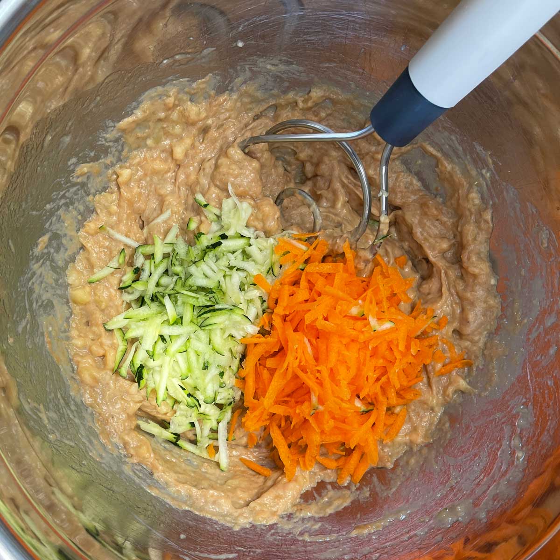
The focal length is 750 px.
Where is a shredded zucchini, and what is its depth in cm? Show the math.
Pixel: (193, 322)
Opposite edges: (173, 443), (232, 194)
Size in the image = sqrt((232 - 173)^2 + (443 - 194)^2) = 256 px
Physical size ≈ 9.6 cm
Depth = focal length * physical size / size in the image = 750 * 9.6 / 256 = 28.1 cm
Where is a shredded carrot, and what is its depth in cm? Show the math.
Pixel: (337, 360)
Opposite edges: (307, 469), (377, 255)
Size in the image = sqrt((377 - 307)^2 + (469 - 255)^2) = 225 px
Physical size ≈ 8.5 cm
Depth = focal length * physical size / size in the image = 750 * 8.5 / 225 = 28.3 cm
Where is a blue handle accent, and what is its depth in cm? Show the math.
Pixel: (403, 112)
Opposite edges: (383, 139), (418, 91)
Size in the image = sqrt((418 - 383)^2 + (139 - 91)^2) = 59 px
Physical size ≈ 1.9 cm
Depth = focal length * physical size / size in the image = 750 * 1.9 / 59 = 24.2 cm
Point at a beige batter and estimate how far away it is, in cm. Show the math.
Pixel: (212, 163)
Opposite edges: (101, 425), (427, 146)
Size in the image = sqrt((427 - 101)^2 + (425 - 146)^2) = 429 px
Physical size ≈ 16.5 cm
Depth = focal length * physical size / size in the image = 750 * 16.5 / 429 = 28.8 cm
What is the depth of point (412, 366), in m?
0.287
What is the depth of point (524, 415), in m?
0.276
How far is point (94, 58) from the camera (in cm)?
24.9
